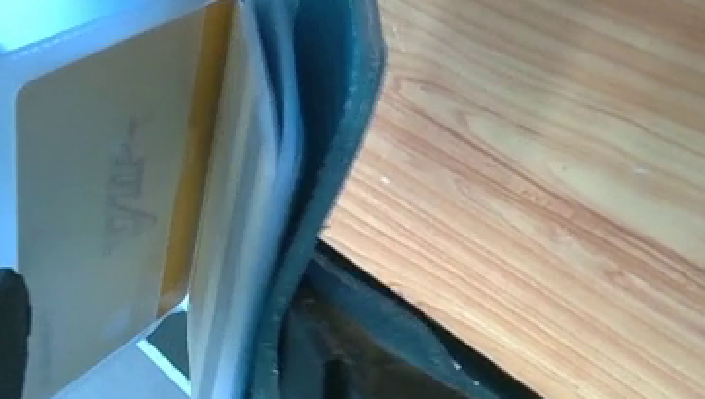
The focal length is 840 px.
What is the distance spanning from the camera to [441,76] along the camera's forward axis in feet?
0.862

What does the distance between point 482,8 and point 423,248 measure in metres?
0.084

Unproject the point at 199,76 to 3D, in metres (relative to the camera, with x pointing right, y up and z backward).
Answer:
(-0.028, 0.022, -0.148)

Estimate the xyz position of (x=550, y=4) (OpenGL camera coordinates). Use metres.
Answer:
(0.050, 0.052, -0.234)

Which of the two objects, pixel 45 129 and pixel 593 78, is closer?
pixel 45 129

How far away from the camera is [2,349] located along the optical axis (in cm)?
12.5

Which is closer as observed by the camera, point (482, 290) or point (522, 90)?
point (522, 90)

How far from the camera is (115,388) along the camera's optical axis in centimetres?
47.3

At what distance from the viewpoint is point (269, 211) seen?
0.397ft

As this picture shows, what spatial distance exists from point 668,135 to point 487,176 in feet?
0.178

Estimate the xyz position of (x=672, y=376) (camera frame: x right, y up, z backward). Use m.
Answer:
(0.085, -0.049, -0.251)

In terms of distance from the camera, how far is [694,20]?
214 millimetres

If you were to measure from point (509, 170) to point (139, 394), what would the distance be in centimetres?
28.1

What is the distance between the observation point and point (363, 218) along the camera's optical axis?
0.304 meters

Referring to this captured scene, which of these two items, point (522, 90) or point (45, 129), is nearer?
point (45, 129)

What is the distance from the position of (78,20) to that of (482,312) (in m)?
0.184

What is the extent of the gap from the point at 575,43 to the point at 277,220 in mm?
138

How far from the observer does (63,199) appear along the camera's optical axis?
0.453ft

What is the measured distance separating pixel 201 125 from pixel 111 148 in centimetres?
2.1

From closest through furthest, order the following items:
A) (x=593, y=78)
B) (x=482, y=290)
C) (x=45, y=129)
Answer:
(x=45, y=129) → (x=593, y=78) → (x=482, y=290)

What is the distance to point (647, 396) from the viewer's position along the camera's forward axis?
10.19 inches

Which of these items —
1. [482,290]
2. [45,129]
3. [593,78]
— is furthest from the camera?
[482,290]

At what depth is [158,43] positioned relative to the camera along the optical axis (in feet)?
0.448
